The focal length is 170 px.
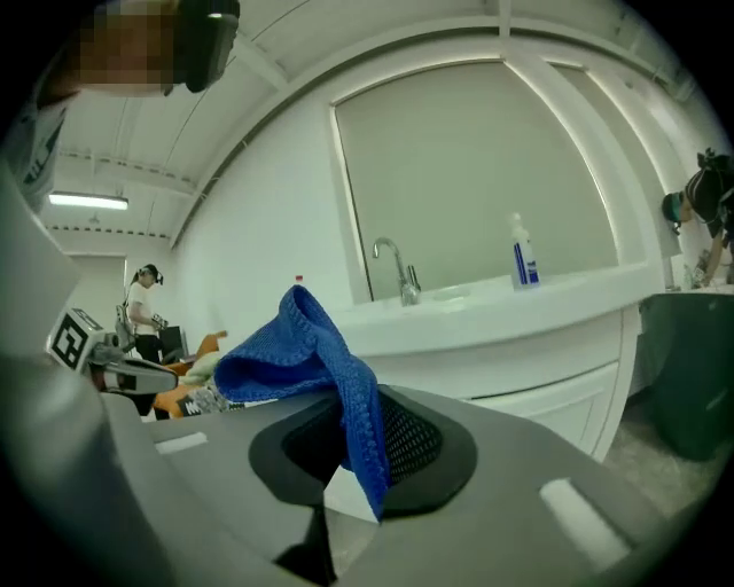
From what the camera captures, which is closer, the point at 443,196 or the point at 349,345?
the point at 349,345

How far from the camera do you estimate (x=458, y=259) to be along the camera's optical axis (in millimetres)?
771

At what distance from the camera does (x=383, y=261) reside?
92.0 cm

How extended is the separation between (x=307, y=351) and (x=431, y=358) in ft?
0.667

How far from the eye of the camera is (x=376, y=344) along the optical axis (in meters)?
0.232

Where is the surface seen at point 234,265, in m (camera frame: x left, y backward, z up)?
(1.128, -1.252, 0.262)

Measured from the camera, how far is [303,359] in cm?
9.4

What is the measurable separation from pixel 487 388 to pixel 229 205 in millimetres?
2148

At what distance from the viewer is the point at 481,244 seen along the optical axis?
722mm

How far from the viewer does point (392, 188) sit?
0.877 metres

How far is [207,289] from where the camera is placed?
152.6 cm

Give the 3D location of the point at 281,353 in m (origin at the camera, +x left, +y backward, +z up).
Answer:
(0.052, -0.096, -0.035)

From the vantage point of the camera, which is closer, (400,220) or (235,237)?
(400,220)

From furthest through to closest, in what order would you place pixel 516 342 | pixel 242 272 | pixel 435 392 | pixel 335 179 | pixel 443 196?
pixel 242 272
pixel 335 179
pixel 443 196
pixel 435 392
pixel 516 342

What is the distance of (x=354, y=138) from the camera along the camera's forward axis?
37.53 inches

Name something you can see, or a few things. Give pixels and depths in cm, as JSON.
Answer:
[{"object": "bottle", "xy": [523, 253], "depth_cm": 41.8}, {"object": "tap", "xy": [410, 294], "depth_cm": 61.8}]

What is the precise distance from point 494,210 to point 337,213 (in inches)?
30.99

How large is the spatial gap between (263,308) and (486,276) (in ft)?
4.401
